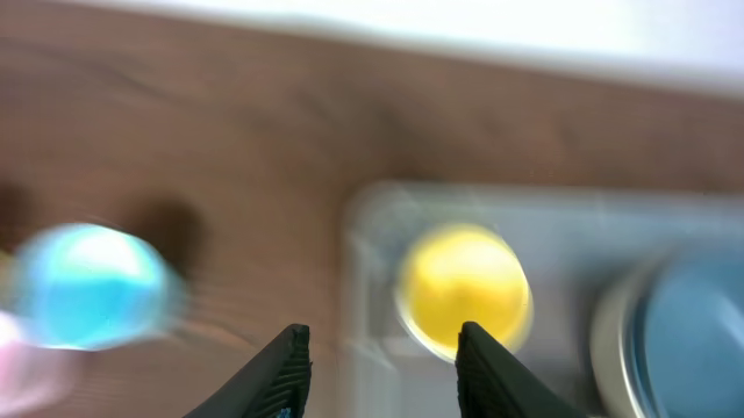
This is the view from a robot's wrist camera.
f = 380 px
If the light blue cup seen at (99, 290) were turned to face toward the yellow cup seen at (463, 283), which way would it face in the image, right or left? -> right
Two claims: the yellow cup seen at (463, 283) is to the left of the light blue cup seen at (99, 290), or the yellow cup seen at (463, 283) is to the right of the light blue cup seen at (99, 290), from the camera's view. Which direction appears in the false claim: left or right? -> left
